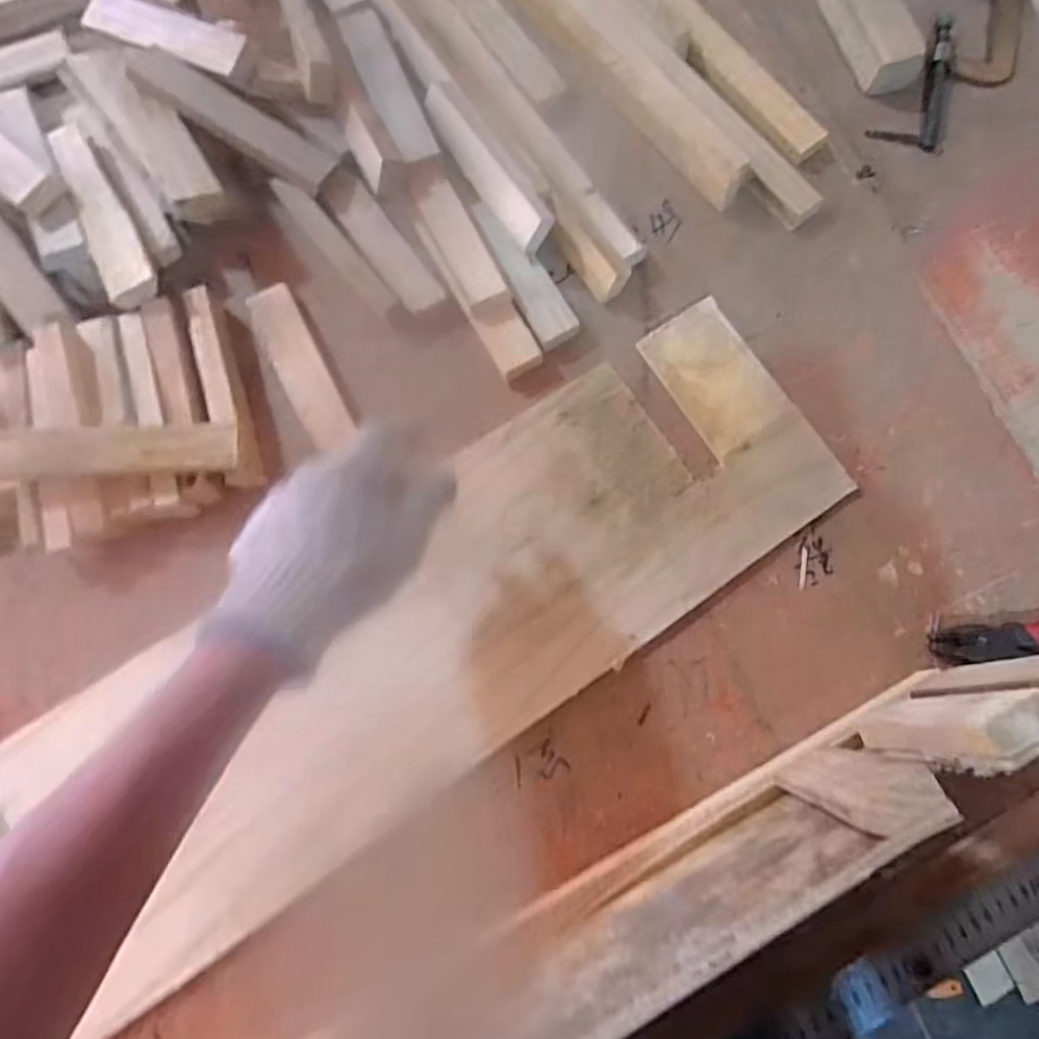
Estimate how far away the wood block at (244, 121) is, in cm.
55.5
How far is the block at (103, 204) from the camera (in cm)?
53.1
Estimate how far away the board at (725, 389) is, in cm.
57.2
